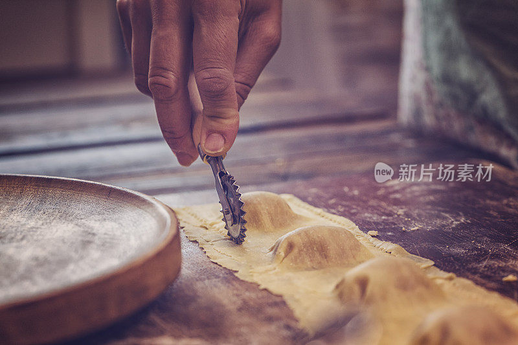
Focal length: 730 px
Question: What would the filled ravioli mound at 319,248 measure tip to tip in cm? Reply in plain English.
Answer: The length of the filled ravioli mound at 319,248 is about 4.7 cm.

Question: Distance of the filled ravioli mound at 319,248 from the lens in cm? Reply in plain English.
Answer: The filled ravioli mound at 319,248 is at a depth of 33.8 cm.

